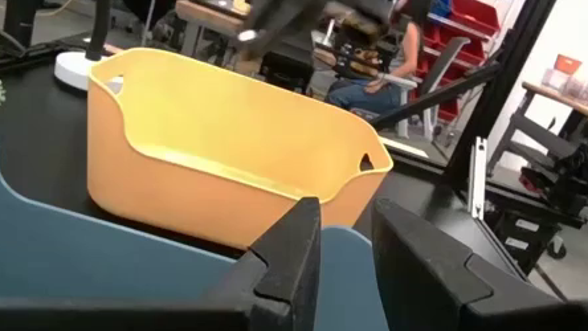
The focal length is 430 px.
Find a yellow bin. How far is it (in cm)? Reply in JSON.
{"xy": [216, 146], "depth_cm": 55.7}
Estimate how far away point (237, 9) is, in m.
2.55
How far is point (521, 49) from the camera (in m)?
0.71
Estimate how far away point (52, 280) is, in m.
0.27
